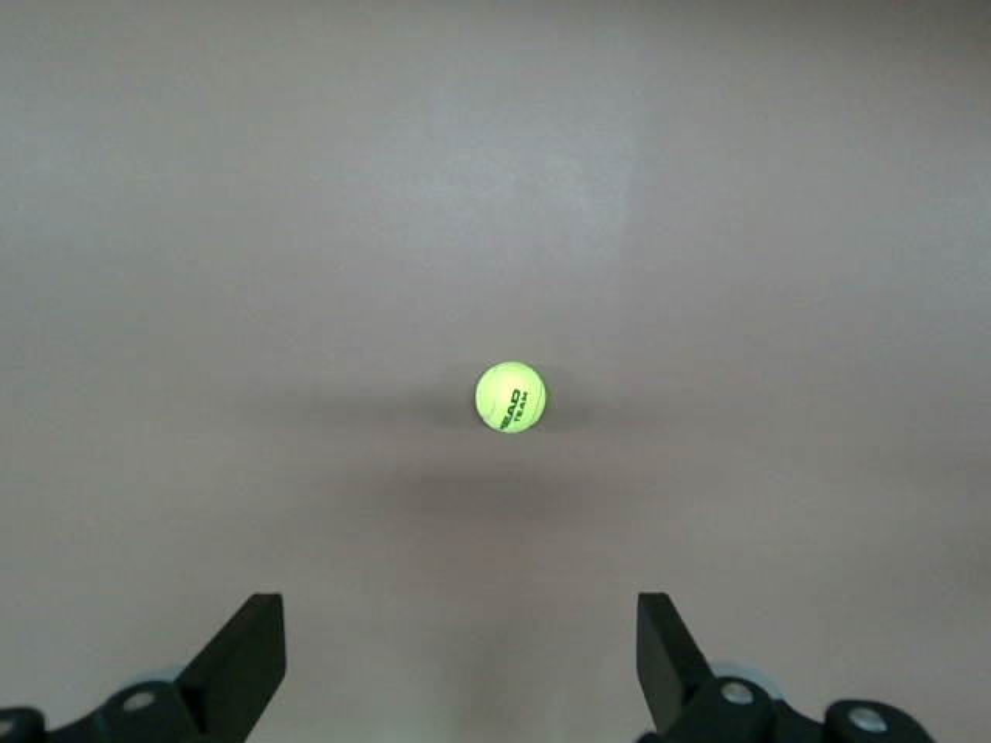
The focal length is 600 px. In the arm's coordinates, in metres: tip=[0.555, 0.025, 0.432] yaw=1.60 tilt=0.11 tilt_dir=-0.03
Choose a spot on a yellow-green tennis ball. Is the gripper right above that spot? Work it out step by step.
Yellow-green tennis ball: pixel (511, 395)
Spot straight below the gripper: (493, 350)
Error right in the image ≈ 0.018 m
Error up in the image ≈ -0.038 m
Image right, in the arm's axes = (cos(yaw), sin(yaw)) = (cos(1.60), sin(1.60)) = (-0.029, 1.000)
Image up, in the arm's axes = (-sin(yaw), cos(yaw)) = (-1.000, -0.029)
Move = error right × image right + error up × image up = 0.018 × (-0.029, 1.000) + (-0.038) × (-1.000, -0.029) = (0.037, 0.019) m
Goal = tip + move = (0.555, 0.025) + (0.037, 0.019) = (0.592, 0.044) m
Distance to move = √(0.037² + 0.019²) = 0.042 m
Lined up (within 0.02 m)? 0.042 ≥ 0.02, so no
